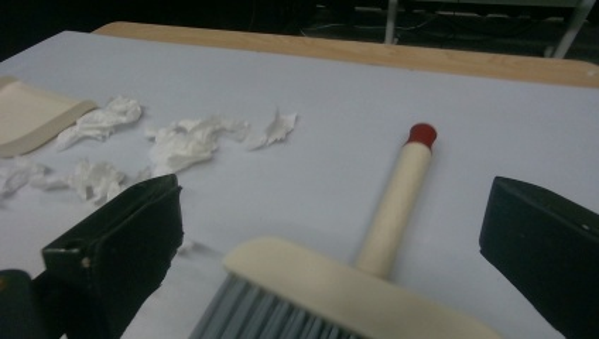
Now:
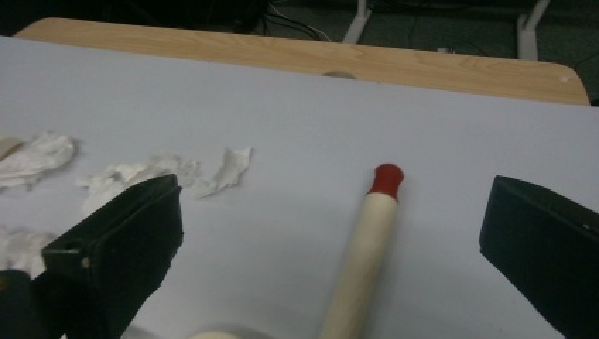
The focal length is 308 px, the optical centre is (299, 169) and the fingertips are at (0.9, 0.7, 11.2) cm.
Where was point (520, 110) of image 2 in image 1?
[547, 93]
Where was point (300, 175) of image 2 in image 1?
[340, 135]
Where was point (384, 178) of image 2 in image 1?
[419, 133]
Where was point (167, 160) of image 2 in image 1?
[223, 120]
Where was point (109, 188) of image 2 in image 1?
[172, 139]
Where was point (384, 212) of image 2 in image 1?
[420, 157]
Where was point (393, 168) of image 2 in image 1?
[427, 127]
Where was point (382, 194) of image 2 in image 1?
[418, 143]
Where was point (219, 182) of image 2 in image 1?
[269, 137]
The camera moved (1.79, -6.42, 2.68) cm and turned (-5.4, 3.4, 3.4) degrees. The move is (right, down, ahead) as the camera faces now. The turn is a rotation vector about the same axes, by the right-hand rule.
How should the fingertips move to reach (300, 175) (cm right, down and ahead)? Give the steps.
Match in image 1: (340, 135)
Lens distortion: small
With the camera's turn undone = (340, 135) rotated by (5.4, -3.4, -3.4) degrees = (319, 104)
Parallax in y = 104 − 175 = -71 px
Pixels from centre = 104 − 169 = -65 px
Depth = (focal length × move down − pixels from centre × move ahead) / parallax = (308 × (-6.42) − (-65) × 2.68) / (-71) = (-1977.36 − (-174.2)) / (-71) = -1803.16 / (-71) = 25.4 cm
Right of the camera = (x − centre x) × depth / focal length = (300 − 299) × 25.4 / 308 = 0.1 cm
Down from the camera = (y − centre y) × depth / focal length = (175 − 169) × 25.4 / 308 = 0.5 cm
Offset = (right, down, depth) − fingertips = (0.1, 0.5, 25.4) − (0.9, 0.7, 11.2) = (-0.8, -0.2, 14.2) cm
Would the fingertips close on that exact spot? no
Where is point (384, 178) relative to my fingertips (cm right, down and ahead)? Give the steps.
Match in image 1: (419, 133)
Lens distortion: small
With the camera's turn undone = (419, 133) rotated by (5.4, -3.4, -3.4) degrees = (397, 98)
Parallax in y = 98 − 178 = -80 px
Pixels from centre = 98 − 169 = -71 px
Depth = (focal length × move down − pixels from centre × move ahead) / parallax = (308 × (-6.42) − (-71) × 2.68) / (-80) = (-1977.36 − (-190.28)) / (-80) = -1787.08 / (-80) = 22.3 cm
Right of the camera = (x − centre x) × depth / focal length = (384 − 299) × 22.3 / 308 = 6.2 cm
Down from the camera = (y − centre y) × depth / focal length = (178 − 169) × 22.3 / 308 = 0.7 cm
Offset = (right, down, depth) − fingertips = (6.2, 0.7, 22.3) − (0.9, 0.7, 11.2) = (5.3, 0.0, 11.1) cm
Would the fingertips close on that exact spot? no
